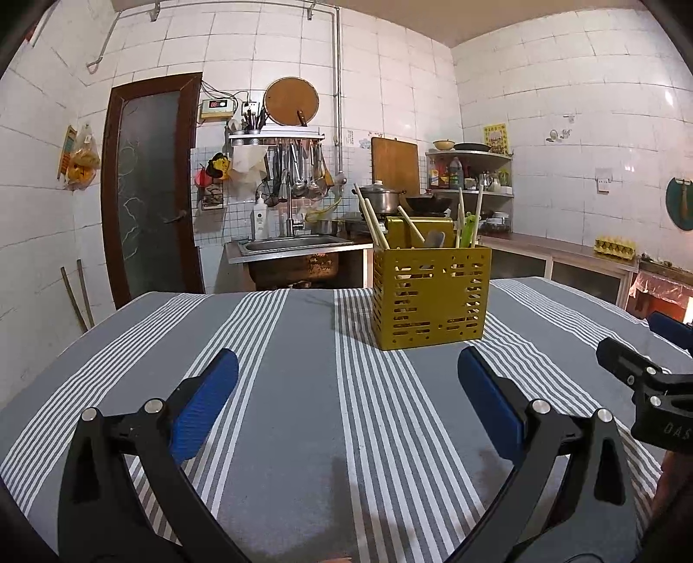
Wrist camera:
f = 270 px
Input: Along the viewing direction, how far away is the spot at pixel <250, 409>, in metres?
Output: 0.219 metres or so.
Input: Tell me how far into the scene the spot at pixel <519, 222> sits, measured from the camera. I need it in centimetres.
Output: Roughly 181.7 centimetres from the viewpoint.
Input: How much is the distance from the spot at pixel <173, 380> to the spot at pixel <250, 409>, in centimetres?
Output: Roughly 10.9 centimetres.
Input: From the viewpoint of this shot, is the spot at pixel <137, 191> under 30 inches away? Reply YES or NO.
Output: NO
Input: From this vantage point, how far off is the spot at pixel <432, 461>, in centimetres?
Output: Depth: 15.9 centimetres.
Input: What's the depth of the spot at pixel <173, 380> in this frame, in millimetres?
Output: The depth is 241 millimetres.
